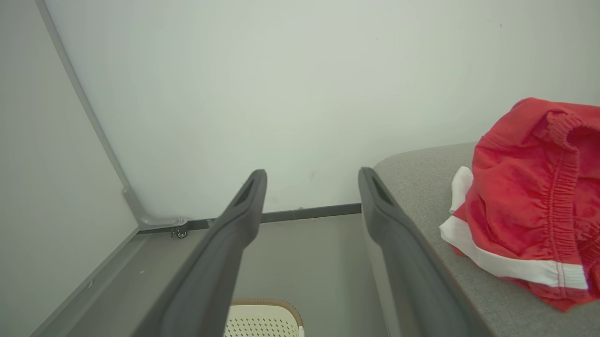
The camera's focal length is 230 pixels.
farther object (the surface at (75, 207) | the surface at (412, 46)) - The surface at (75, 207)
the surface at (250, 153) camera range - 89 centimetres
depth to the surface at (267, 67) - 74 centimetres
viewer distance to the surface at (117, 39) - 74 centimetres
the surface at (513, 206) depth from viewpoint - 21 centimetres
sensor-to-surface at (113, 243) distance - 88 centimetres
